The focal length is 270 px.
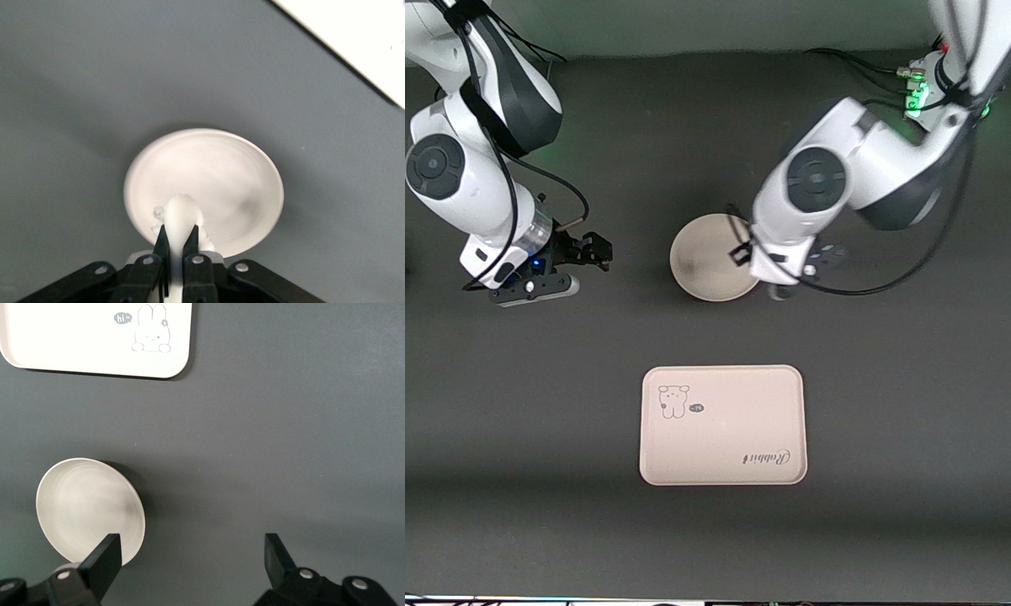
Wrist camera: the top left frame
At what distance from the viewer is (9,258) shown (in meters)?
0.425

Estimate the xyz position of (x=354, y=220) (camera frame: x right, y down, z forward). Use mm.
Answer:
(218, 99, 388)

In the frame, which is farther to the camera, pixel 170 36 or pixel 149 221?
pixel 149 221

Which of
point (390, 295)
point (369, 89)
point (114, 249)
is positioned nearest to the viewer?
point (369, 89)

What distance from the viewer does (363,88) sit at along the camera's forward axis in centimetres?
31.1

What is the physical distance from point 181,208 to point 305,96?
0.231 meters

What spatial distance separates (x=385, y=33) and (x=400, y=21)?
0.016 metres

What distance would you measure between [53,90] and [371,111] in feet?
1.243

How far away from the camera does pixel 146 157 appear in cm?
33.1

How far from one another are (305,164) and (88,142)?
282mm

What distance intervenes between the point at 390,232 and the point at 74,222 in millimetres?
466

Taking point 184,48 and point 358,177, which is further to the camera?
point 358,177

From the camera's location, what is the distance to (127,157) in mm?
350

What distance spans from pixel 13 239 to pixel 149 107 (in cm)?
31.1

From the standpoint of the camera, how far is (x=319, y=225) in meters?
0.392

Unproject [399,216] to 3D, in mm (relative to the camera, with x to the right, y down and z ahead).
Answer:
(280, 93, 384)

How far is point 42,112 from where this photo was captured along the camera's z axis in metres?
0.325

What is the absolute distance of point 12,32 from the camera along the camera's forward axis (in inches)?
11.31

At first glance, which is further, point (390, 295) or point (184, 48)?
point (390, 295)

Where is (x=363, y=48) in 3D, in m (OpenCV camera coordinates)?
(0.173, -0.110, 0.289)

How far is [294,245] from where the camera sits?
40.8cm

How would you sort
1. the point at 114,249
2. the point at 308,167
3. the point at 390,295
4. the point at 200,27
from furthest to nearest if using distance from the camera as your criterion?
1. the point at 390,295
2. the point at 114,249
3. the point at 308,167
4. the point at 200,27

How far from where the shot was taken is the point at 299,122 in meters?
0.328
